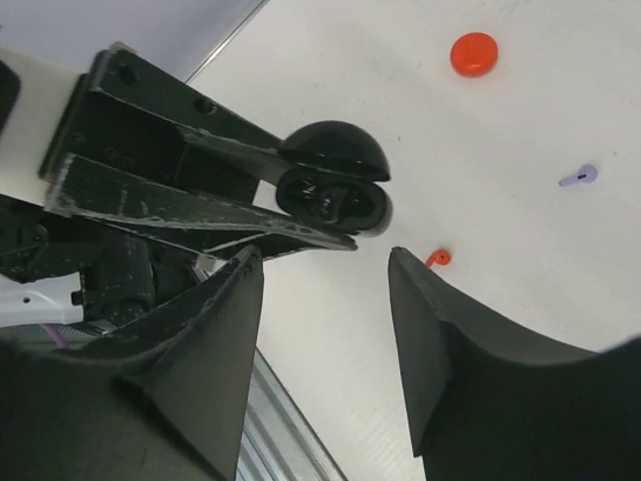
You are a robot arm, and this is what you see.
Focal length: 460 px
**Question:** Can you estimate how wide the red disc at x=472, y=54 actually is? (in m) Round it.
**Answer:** Close to 0.05 meters.

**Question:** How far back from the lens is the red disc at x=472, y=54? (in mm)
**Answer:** The camera is 484 millimeters from the red disc at x=472, y=54.

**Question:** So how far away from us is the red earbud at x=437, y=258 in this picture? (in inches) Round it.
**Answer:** About 18 inches.

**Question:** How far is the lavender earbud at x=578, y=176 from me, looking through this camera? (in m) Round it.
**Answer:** Depth: 0.42 meters.

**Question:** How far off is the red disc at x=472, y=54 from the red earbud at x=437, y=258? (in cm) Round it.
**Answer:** About 22 centimeters apart.

